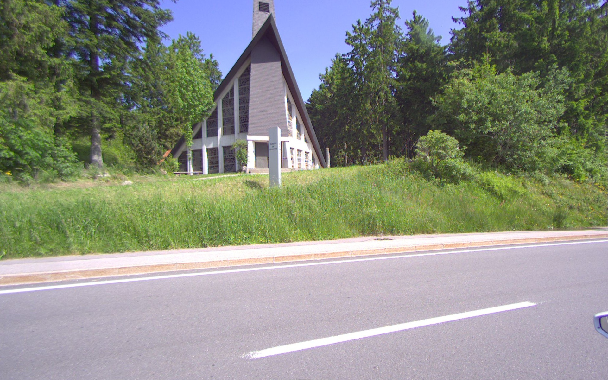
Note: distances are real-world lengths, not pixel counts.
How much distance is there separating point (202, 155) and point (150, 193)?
22898 millimetres

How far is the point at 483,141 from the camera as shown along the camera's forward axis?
1869 cm

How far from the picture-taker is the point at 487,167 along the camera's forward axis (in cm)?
1778

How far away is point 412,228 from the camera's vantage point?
38.1 ft

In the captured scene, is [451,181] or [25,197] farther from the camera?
[451,181]

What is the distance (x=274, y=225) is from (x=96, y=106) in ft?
44.0

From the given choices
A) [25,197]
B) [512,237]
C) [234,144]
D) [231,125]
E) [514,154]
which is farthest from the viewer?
[231,125]

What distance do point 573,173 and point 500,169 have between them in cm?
498

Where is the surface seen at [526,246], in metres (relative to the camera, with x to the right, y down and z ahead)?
(6.29, 1.49, 8.91)

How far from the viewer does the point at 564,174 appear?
19.7m

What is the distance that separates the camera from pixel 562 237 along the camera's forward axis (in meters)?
10.7

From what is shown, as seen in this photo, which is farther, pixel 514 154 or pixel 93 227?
pixel 514 154

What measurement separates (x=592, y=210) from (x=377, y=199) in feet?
41.7

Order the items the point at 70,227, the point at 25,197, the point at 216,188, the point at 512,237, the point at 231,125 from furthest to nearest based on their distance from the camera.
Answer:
the point at 231,125, the point at 216,188, the point at 512,237, the point at 25,197, the point at 70,227

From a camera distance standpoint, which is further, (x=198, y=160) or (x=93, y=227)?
(x=198, y=160)

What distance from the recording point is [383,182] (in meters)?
13.9

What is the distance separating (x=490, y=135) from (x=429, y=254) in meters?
13.0

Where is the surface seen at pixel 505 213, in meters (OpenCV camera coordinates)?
(8.66, 0.91, 13.54)

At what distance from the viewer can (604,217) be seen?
16069 mm

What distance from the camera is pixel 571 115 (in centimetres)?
2162

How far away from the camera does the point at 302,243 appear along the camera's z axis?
898 cm

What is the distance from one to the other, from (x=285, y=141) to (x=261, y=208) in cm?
1922

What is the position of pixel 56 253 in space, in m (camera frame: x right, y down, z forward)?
(-5.88, 1.39, 7.35)
